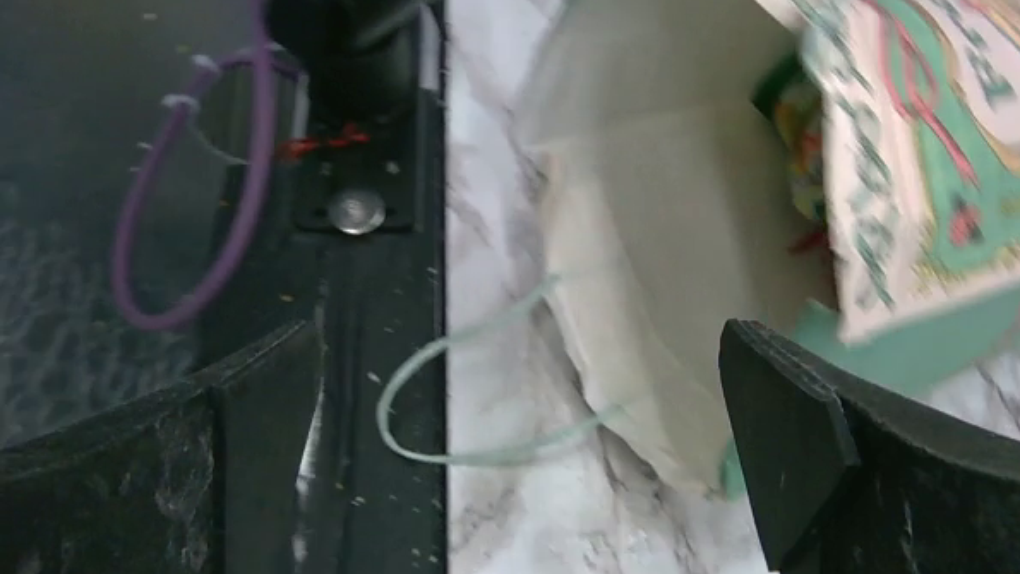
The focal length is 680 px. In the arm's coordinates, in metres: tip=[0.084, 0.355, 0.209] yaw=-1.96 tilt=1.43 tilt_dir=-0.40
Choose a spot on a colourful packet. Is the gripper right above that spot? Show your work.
Colourful packet: at (798, 144)
Going straight down, the gripper lands at: (501, 508)
Gap right in the picture ≈ 0.164 m
Gap up in the picture ≈ 0.190 m
Picture right, in the arm's axes = (cos(yaw), sin(yaw)) = (cos(-1.96), sin(-1.96)) = (-0.379, -0.925)
Picture up, in the arm's axes = (-sin(yaw), cos(yaw)) = (0.925, -0.379)
Move = gap right × picture right + gap up × picture up = 0.164 × (-0.379, -0.925) + 0.190 × (0.925, -0.379) = (0.114, -0.224) m
Target = tip + move = (0.084, 0.355) + (0.114, -0.224) = (0.198, 0.131) m
Distance to move = √(0.114² + (-0.224)²) = 0.251 m
Lined up (within 0.02 m)? 0.251 ≥ 0.02, so no
